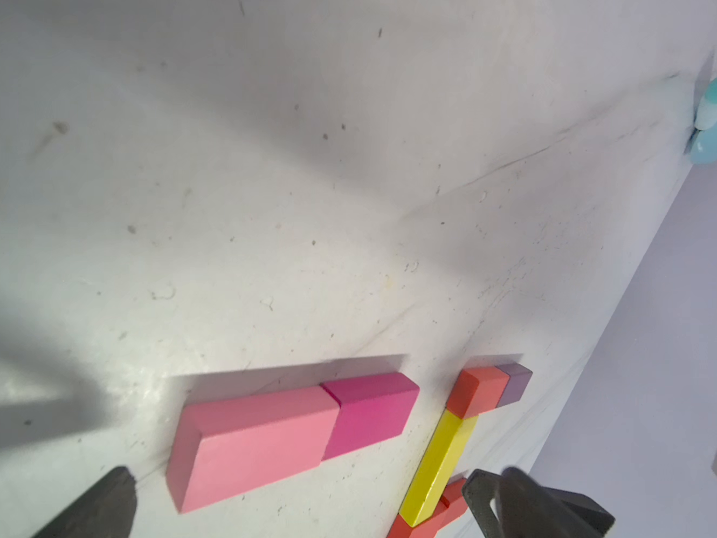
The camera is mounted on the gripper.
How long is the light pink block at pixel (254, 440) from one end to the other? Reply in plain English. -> The object referred to as the light pink block at pixel (254, 440) is roughly 2.5in long.
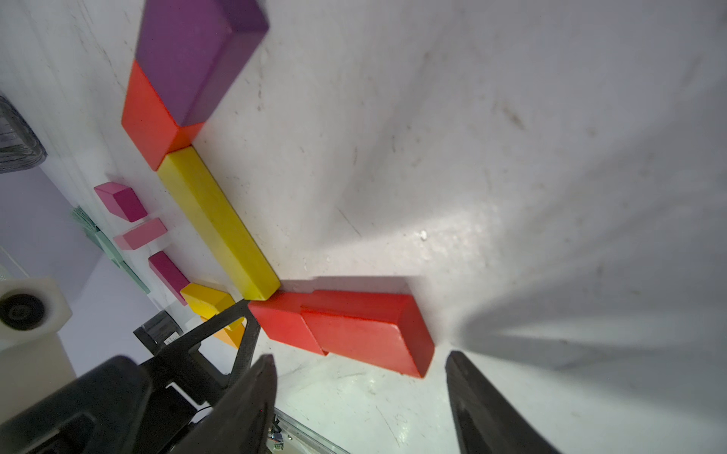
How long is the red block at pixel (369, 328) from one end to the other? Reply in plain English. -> The object referred to as the red block at pixel (369, 328) is roughly 2.5in long.
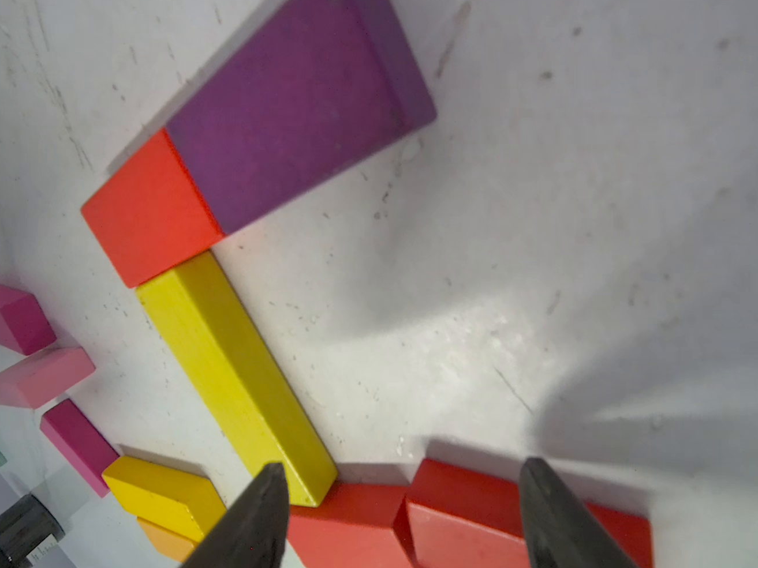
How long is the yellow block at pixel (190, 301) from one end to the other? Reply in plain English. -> The object referred to as the yellow block at pixel (190, 301) is roughly 3.5in long.
